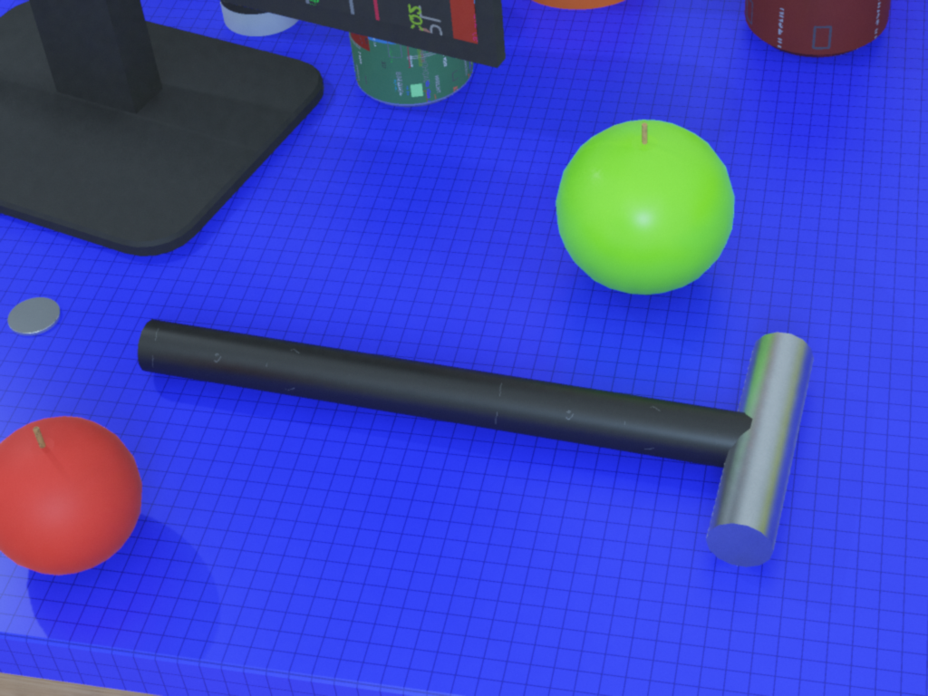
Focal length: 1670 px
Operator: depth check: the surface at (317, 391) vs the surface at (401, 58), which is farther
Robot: surface at (401, 58)
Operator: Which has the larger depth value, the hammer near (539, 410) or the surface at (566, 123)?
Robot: surface at (566, 123)
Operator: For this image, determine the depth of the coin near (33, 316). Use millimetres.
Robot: 811
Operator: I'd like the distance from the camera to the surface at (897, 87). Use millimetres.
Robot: 889
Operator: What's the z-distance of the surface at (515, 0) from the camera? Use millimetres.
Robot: 978
